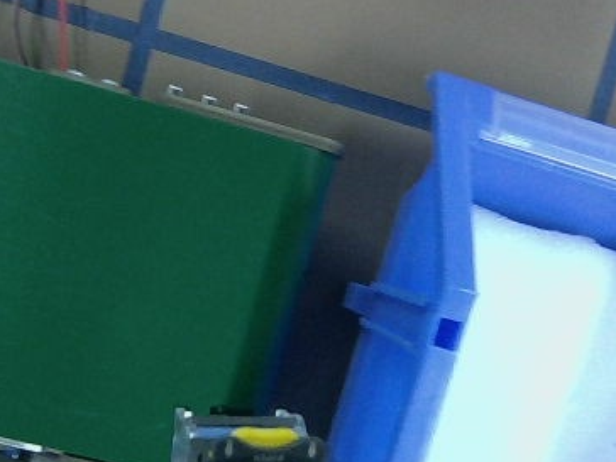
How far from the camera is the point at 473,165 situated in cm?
35.6

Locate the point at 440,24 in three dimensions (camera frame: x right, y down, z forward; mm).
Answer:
(66, -104, 412)

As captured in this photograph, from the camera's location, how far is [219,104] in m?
0.394

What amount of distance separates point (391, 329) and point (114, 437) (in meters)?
0.123

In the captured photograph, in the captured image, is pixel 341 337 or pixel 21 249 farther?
pixel 341 337

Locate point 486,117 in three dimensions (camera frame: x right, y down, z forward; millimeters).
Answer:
(76, -48, 349)

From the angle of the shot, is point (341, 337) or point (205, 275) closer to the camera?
point (205, 275)

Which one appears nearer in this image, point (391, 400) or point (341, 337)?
point (391, 400)

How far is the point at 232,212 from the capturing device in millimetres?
325

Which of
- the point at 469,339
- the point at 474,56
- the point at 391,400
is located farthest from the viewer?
the point at 474,56

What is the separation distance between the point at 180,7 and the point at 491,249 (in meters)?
0.191

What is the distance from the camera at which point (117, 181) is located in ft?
1.041

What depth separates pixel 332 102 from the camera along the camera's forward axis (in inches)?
15.88

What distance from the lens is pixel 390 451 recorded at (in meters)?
0.269

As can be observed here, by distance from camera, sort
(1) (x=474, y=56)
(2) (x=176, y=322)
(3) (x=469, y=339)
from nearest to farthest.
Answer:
(2) (x=176, y=322) → (3) (x=469, y=339) → (1) (x=474, y=56)

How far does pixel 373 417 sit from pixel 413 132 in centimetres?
15.6

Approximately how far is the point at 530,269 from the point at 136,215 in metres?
0.191

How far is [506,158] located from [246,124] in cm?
11.4

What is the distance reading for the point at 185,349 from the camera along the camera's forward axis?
1.058ft

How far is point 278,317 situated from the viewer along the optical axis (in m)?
0.329

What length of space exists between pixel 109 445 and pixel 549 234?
22.7 cm

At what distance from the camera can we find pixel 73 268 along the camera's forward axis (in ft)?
1.033

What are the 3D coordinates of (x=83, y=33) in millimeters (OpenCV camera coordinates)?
(-109, -96, 381)
